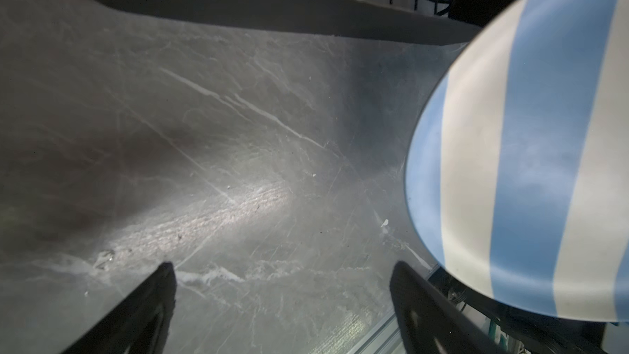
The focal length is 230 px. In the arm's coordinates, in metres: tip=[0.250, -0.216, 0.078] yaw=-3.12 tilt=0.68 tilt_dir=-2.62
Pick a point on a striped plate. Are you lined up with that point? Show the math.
Striped plate: pixel (518, 165)
Spot straight below the gripper: (226, 213)
Error right in the picture ≈ 0.123 m
Error up in the picture ≈ 0.032 m
Picture right, in the arm's axes = (cos(yaw), sin(yaw)) = (cos(-3.12), sin(-3.12)) = (-1.000, -0.022)
Picture up, in the arm's axes = (-sin(yaw), cos(yaw)) = (0.022, -1.000)
Move = error right × picture right + error up × picture up = 0.123 × (-1.000, -0.022) + 0.032 × (0.022, -1.000) = (-0.122, -0.035) m
Goal = tip + move = (0.250, -0.216) + (-0.122, -0.035) = (0.128, -0.251) m
Length of the move = √((-0.122)² + (-0.035)²) = 0.127 m
Lined up (within 0.02 m)? 0.127 ≥ 0.02, so no
